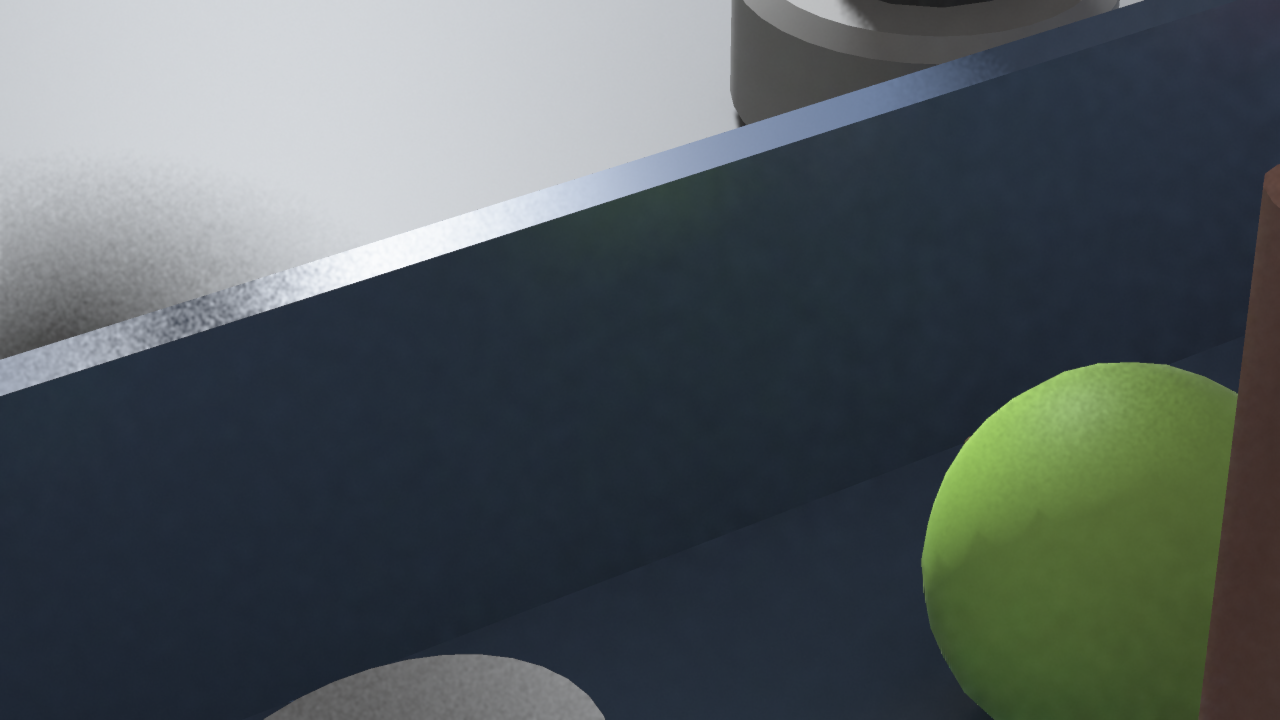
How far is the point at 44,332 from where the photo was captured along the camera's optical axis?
1.934 ft

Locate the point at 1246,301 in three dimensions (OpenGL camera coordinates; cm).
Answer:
(11.1, 1.1, -57.9)

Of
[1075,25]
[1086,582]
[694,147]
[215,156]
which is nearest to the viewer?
[1086,582]

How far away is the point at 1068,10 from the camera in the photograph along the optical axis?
62.3 centimetres

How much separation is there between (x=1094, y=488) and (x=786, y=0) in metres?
0.205

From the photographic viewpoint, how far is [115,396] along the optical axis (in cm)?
44.8

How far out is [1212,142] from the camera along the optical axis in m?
0.552

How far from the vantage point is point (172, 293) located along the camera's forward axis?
0.601 m

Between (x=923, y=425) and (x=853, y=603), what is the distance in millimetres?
44

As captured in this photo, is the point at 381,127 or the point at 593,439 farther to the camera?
the point at 381,127

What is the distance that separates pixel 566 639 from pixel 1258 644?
0.606ft

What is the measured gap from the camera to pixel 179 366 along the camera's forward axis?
451mm

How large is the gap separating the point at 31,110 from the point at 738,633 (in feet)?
0.758

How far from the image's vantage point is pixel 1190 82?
0.542 m

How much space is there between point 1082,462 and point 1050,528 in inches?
0.42

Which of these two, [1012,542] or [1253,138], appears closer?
[1012,542]

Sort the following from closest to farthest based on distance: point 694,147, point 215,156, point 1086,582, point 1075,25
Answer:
point 1086,582, point 694,147, point 1075,25, point 215,156

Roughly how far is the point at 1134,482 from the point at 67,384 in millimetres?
151

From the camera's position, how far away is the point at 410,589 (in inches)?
19.57

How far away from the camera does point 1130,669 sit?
1.463 ft

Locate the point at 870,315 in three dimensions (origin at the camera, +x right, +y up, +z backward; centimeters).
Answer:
(3.8, 0.7, -52.5)

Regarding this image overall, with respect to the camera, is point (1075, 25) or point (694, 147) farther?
point (1075, 25)

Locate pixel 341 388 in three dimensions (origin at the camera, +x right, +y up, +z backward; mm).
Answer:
(-44, -4, -470)
